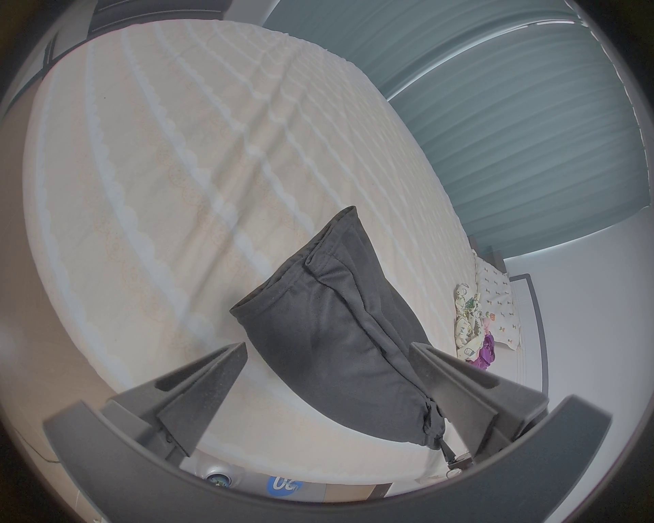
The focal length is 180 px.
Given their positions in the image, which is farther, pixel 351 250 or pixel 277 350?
pixel 351 250

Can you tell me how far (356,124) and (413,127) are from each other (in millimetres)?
1162

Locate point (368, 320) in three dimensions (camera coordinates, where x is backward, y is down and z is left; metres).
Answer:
(-0.210, 0.072, -0.052)

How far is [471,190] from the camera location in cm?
116.4

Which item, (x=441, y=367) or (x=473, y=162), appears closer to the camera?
(x=441, y=367)

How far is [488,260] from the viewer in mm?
1318

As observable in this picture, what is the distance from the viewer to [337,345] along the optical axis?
0.18 metres

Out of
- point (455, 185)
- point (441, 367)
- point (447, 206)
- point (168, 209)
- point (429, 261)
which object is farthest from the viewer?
point (455, 185)

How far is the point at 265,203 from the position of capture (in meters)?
0.18

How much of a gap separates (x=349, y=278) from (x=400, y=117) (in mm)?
1560

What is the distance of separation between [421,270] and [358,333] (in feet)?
0.89

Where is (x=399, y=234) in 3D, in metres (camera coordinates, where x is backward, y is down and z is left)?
(-0.355, -0.058, -0.153)

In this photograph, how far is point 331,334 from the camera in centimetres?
17.8

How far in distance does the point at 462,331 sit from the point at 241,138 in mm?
701

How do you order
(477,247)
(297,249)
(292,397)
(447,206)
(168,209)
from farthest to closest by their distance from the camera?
1. (477,247)
2. (447,206)
3. (297,249)
4. (292,397)
5. (168,209)

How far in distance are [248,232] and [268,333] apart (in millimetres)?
93

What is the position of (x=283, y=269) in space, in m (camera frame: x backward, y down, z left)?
(-0.166, 0.007, 0.041)

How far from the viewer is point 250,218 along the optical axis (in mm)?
163

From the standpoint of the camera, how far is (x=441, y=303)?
0.44 meters

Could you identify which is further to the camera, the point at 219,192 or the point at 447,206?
the point at 447,206

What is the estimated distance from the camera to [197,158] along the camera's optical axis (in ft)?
0.45

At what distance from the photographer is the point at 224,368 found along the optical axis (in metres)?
0.07

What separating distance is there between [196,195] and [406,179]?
1.797 feet
